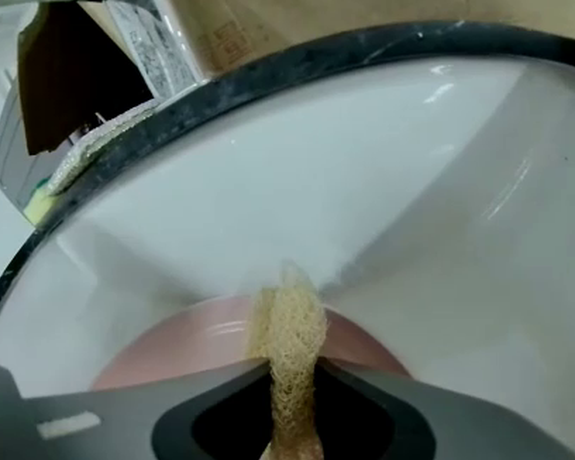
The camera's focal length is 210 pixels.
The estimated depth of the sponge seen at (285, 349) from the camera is 9.0 cm.
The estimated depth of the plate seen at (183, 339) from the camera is 16.0 cm.
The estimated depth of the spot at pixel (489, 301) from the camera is 8.8 cm.
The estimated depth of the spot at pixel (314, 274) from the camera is 14.3 cm.
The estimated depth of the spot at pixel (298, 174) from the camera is 10.6 cm.
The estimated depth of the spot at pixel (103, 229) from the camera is 15.0 cm.
